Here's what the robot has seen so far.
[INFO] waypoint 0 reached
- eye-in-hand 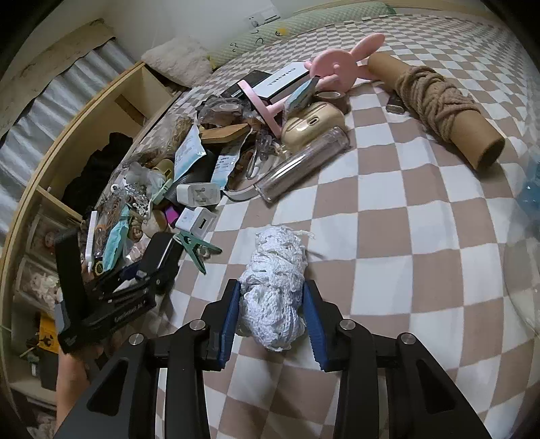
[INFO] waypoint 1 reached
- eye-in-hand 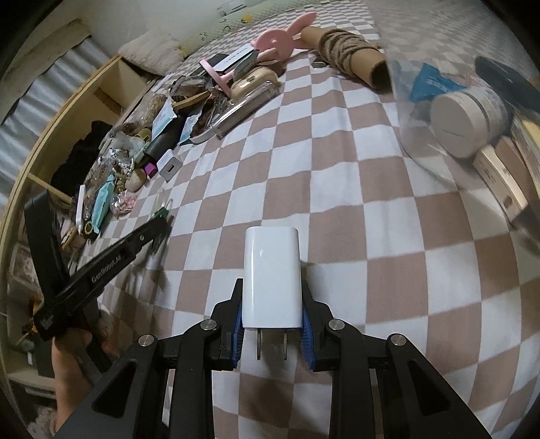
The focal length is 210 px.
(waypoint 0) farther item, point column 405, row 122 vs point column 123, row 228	Point column 123, row 228
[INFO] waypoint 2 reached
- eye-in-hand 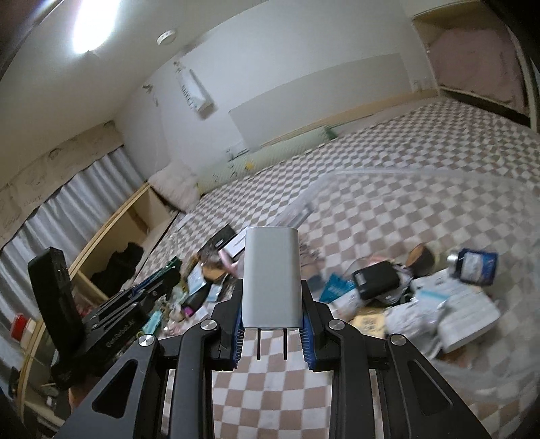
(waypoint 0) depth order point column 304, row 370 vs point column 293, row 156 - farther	Point column 293, row 156
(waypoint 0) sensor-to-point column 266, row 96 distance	24 centimetres
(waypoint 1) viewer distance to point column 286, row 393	10 centimetres
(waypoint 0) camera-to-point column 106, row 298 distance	15 centimetres
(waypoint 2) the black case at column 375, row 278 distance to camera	30 centimetres
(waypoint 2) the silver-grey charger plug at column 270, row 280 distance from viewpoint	9 centimetres
